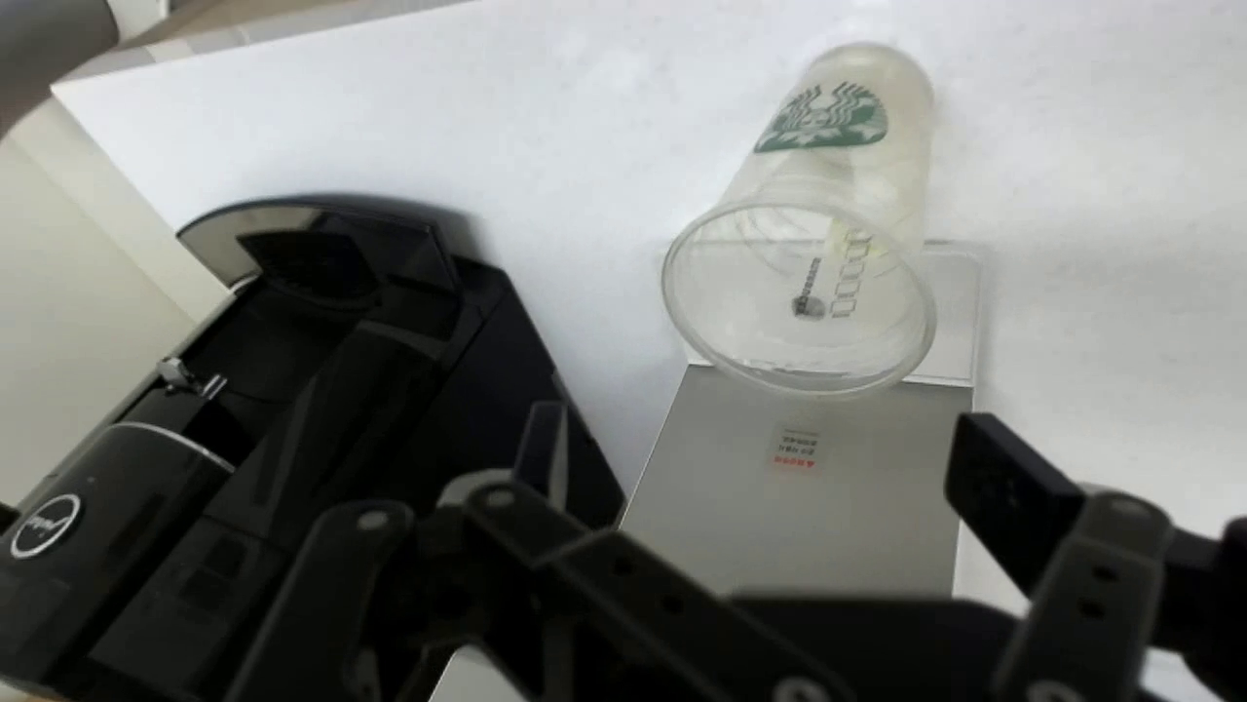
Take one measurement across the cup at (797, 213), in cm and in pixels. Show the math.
Actual span ≈ 13.9 cm
Edge pixels: (796, 87), (800, 393)
Span in pixels = √((800 − 796)² + (393 − 87)²) = 306 px
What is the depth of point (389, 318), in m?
0.532
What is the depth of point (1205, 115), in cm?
28.7
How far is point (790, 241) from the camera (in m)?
0.404
